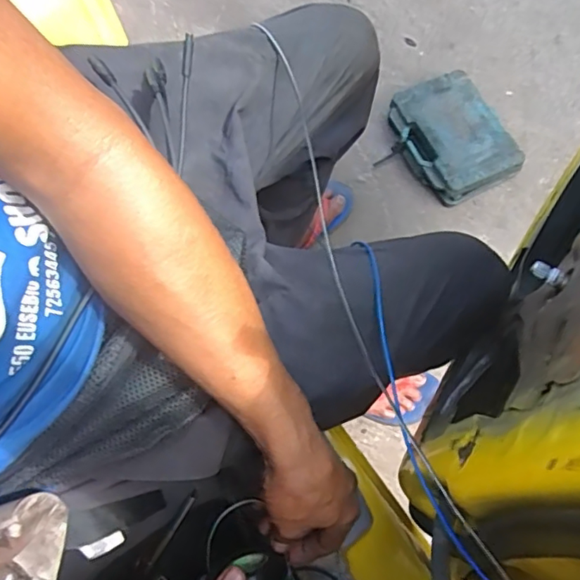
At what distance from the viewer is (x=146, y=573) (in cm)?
67.9

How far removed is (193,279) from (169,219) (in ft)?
0.125

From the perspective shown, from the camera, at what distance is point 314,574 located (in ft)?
1.764

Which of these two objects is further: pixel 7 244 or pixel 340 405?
pixel 340 405

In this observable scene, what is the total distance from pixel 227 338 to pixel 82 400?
0.112m

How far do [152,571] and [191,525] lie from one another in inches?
2.86

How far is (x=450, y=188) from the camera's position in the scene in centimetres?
99.1

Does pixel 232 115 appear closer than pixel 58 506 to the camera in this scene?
No

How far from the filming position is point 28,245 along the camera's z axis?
30.8cm

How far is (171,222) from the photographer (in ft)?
0.970

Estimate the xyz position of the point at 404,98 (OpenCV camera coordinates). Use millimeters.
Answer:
(222, -372, 1039)

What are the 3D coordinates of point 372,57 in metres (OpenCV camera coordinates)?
(0.092, -0.261, 0.600)

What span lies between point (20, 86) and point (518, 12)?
3.981ft

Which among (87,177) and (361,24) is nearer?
(87,177)

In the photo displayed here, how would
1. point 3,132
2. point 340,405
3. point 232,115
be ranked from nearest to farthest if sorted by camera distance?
1. point 3,132
2. point 340,405
3. point 232,115

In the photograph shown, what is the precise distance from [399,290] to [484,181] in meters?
0.606

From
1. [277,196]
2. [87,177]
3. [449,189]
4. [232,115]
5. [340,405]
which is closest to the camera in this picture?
[87,177]

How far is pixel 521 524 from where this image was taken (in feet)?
0.825

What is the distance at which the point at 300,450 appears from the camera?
0.371m

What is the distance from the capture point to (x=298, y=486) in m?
0.380

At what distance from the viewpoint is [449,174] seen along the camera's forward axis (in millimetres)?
985

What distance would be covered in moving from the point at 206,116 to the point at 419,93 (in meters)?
0.670

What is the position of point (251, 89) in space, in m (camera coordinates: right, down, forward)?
(-0.038, -0.196, 0.523)
